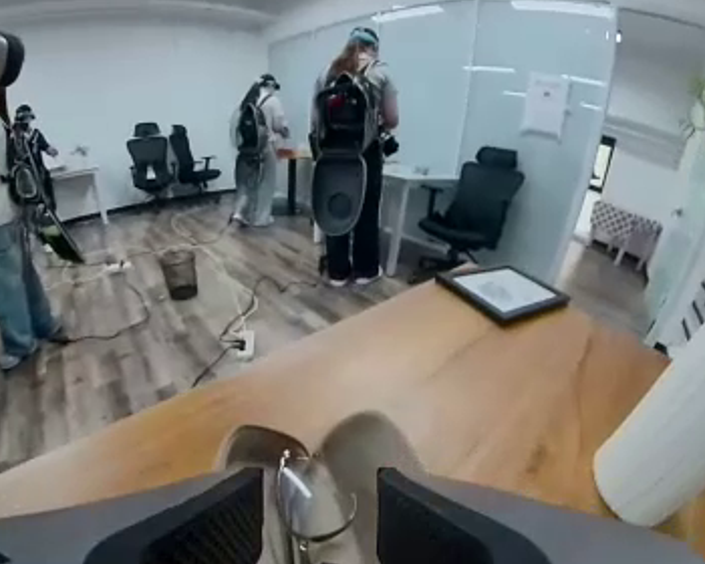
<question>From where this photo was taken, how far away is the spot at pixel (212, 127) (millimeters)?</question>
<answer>4158 millimeters</answer>
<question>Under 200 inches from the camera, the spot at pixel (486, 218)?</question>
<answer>yes</answer>
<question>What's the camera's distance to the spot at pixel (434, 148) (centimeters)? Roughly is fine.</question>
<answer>280 centimeters</answer>
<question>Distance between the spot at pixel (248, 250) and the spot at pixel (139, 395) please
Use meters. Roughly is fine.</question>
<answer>1.72 meters</answer>
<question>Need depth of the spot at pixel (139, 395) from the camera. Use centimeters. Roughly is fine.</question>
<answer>109 centimeters</answer>
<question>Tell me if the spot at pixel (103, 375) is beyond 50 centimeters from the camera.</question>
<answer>yes</answer>
